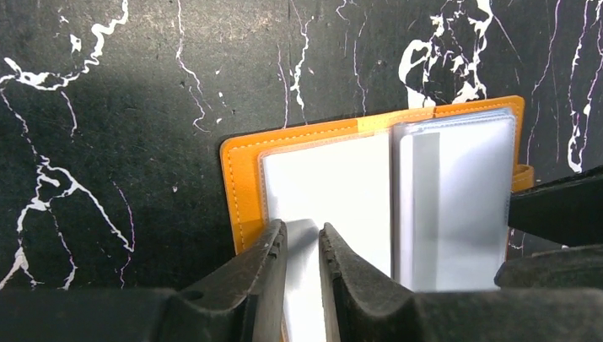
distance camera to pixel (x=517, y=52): 8 inches
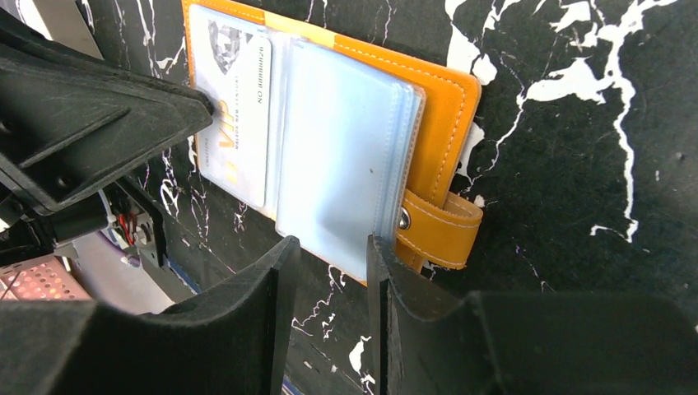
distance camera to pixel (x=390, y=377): 3 inches
